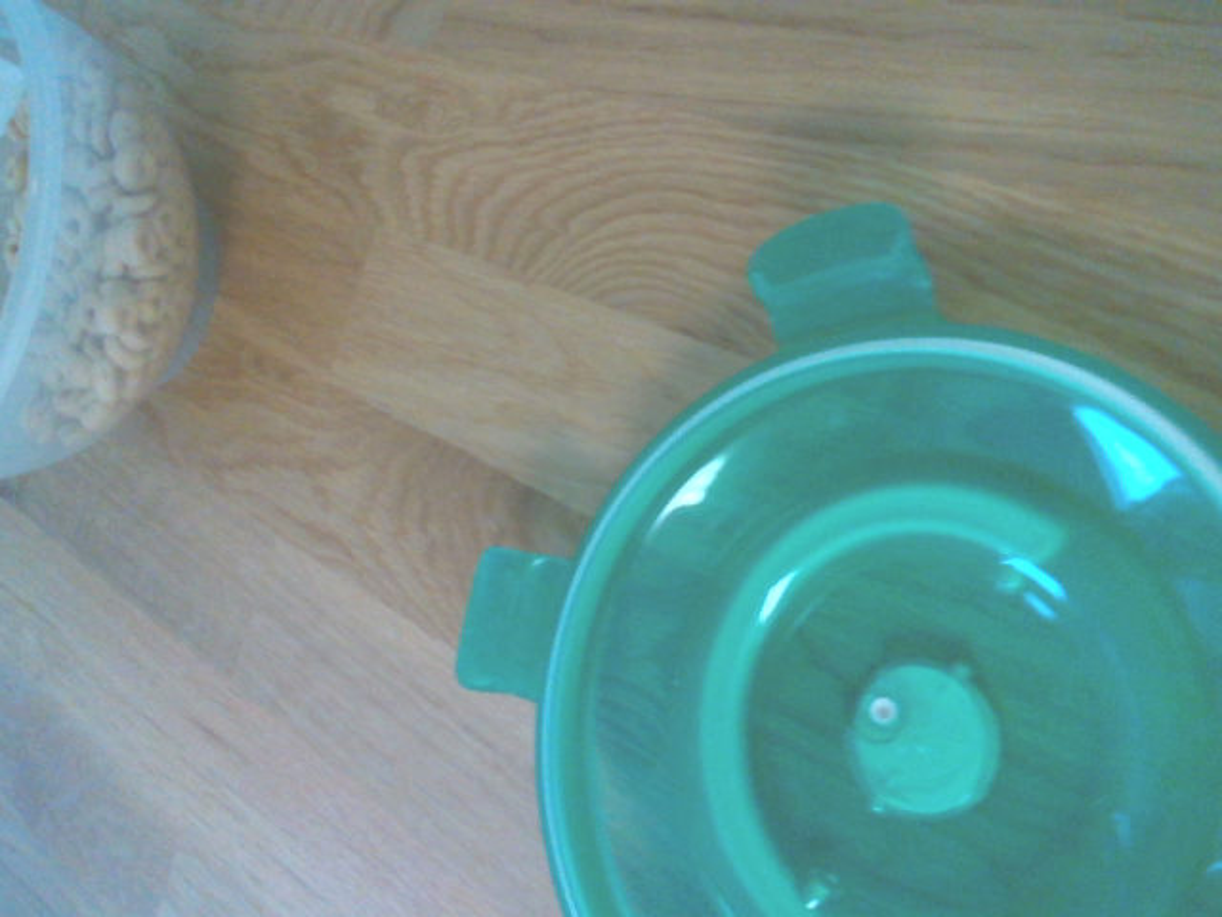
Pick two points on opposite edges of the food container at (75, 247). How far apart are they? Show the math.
True size ≈ 11.2 cm
Opposite edges: (107, 50), (107, 430)
Size in the image = 430 − 50 = 380 px
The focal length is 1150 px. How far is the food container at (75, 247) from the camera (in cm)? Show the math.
Depth = focal length × true size / size in the image = 1150 × 11.2 / 380 = 33.9 cm
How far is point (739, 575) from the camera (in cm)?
25.4
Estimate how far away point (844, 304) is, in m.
0.22
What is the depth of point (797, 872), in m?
0.25
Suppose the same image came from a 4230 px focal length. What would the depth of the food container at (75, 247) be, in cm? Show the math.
Depth = focal length × true size / size in the image = 4230 × 11.2 / 380 = 124.7 cm
